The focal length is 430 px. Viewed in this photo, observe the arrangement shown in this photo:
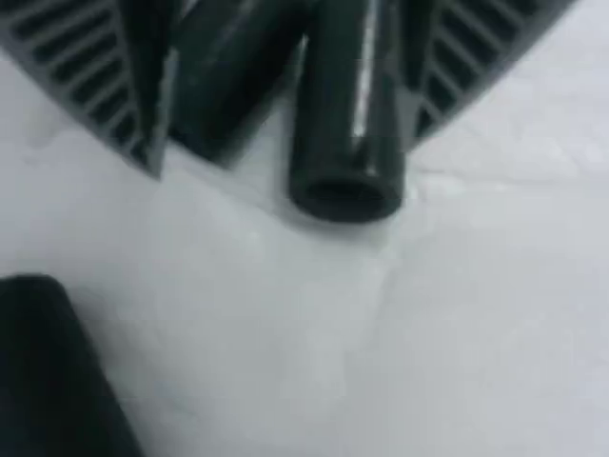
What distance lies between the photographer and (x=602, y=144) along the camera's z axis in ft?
0.43

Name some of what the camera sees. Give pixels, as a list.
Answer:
- black sleeve (346,124)
